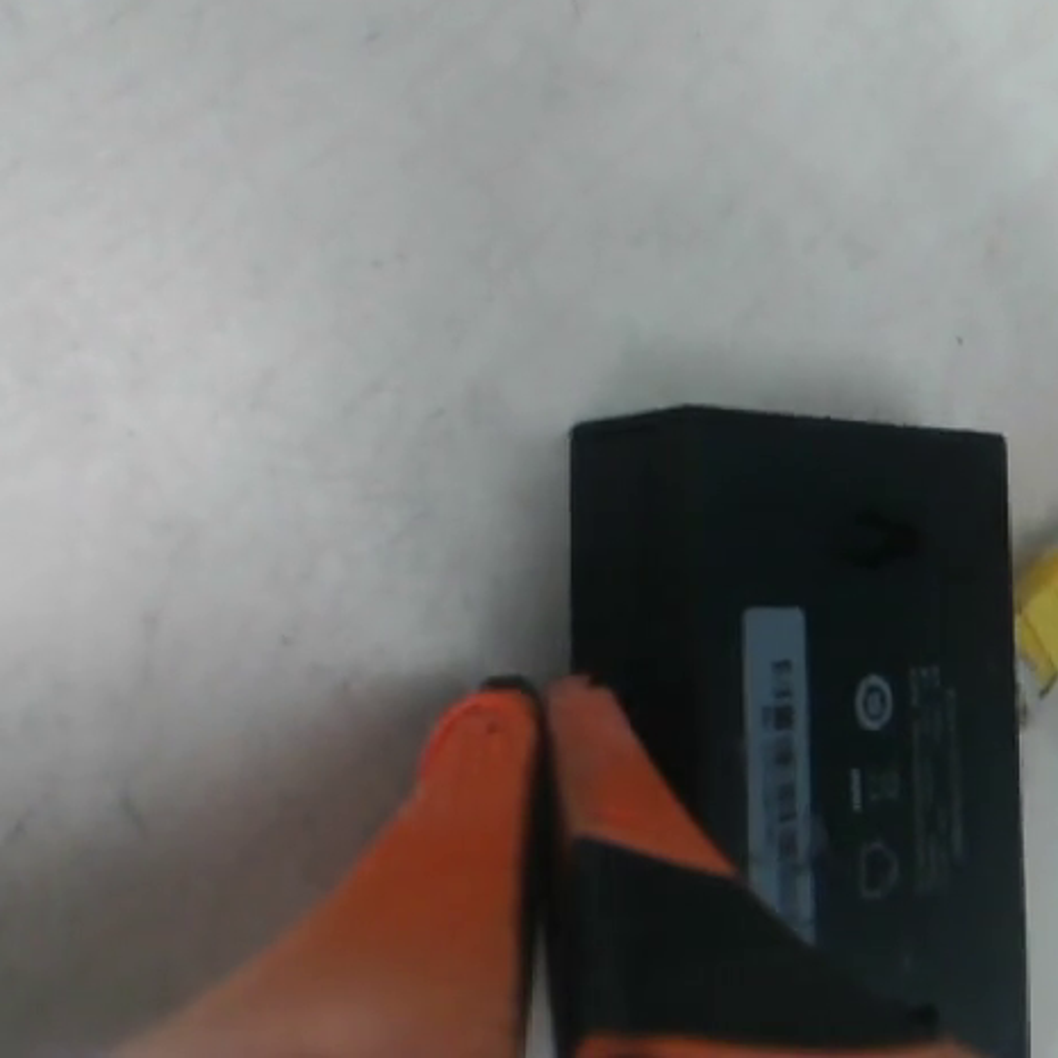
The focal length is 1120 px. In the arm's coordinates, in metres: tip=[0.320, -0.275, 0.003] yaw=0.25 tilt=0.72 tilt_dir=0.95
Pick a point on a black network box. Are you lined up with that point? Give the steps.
Black network box: at (815, 651)
Spot straight below the gripper: (551, 760)
Offset right in the image ~ 0.018 m
Offset up in the image ~ 0.012 m
Image right, in the arm's axes = (cos(yaw), sin(yaw)) = (cos(0.25), sin(0.25)) = (0.969, 0.247)
Image up, in the arm's axes = (-sin(yaw), cos(yaw)) = (-0.247, 0.969)
Move = offset right * image right + offset up * image up = 0.018 * (0.969, 0.247) + 0.012 * (-0.247, 0.969) = (0.014, 0.016) m
Goal = tip + move = (0.320, -0.275) + (0.014, 0.016) = (0.334, -0.259) m
Distance to move = sqrt(0.014**2 + 0.016**2) = 0.021 m
Lined up (within 0.02 m)? 0.021 >= 0.02, so no
